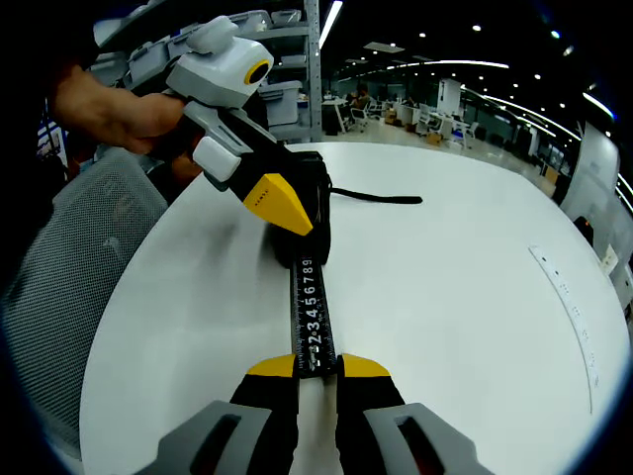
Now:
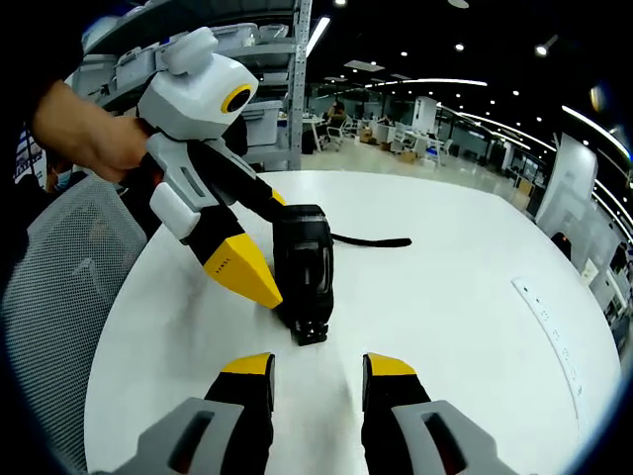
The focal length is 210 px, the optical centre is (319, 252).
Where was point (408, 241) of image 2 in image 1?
[419, 200]
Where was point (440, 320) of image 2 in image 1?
[450, 274]
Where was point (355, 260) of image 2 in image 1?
[364, 214]
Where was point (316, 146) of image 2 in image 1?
[340, 128]
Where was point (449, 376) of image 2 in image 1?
[457, 333]
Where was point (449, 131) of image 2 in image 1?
[474, 114]
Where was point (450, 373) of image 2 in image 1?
[458, 330]
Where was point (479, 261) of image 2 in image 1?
[495, 227]
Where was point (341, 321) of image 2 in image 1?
[342, 270]
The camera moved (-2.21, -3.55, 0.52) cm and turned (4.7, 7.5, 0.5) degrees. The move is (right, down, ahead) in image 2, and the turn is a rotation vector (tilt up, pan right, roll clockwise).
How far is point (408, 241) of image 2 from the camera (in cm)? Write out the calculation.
Same point in image 1: (419, 200)
Lens distortion: too large to triangulate
Depth ≈ 29.2 cm
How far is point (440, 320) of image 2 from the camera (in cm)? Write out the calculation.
Same point in image 1: (450, 274)
Lens distortion: too large to triangulate
Depth ≈ 19.0 cm
